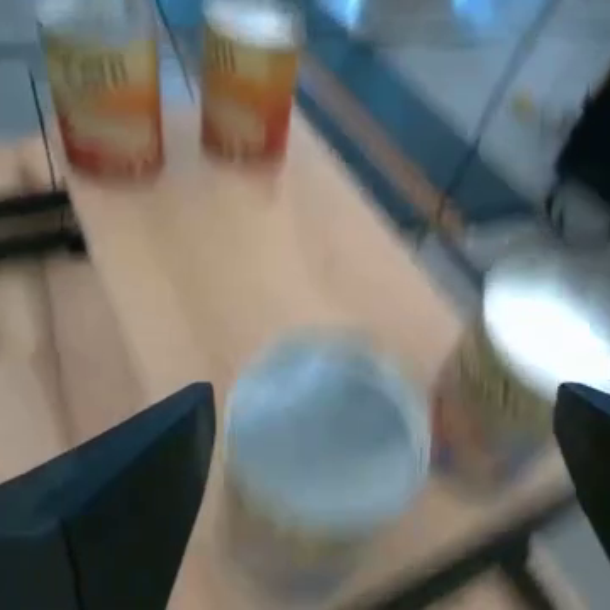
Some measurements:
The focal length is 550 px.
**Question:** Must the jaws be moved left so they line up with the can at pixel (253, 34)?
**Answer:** Yes.

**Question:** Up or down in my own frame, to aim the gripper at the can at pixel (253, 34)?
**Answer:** Up.

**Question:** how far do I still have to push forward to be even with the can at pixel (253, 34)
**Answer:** About 27.6 centimeters.

